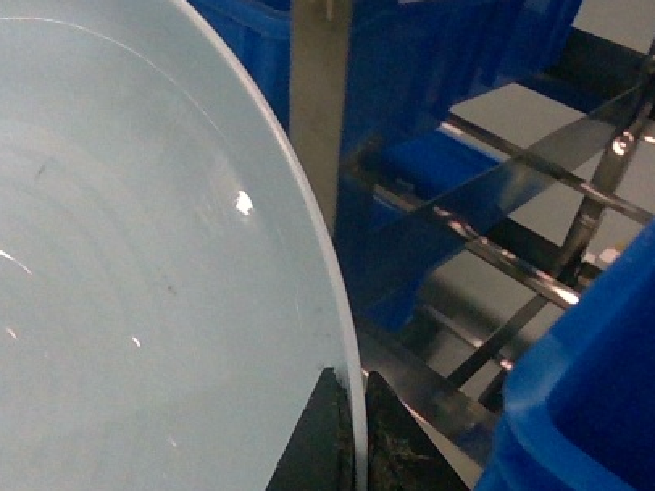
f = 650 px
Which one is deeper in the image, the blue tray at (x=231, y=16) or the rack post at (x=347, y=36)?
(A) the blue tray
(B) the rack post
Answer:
A
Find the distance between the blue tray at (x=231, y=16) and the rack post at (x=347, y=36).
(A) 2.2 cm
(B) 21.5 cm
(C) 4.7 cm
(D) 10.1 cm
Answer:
B
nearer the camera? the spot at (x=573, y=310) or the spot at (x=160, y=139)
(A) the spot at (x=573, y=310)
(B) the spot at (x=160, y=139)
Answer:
B
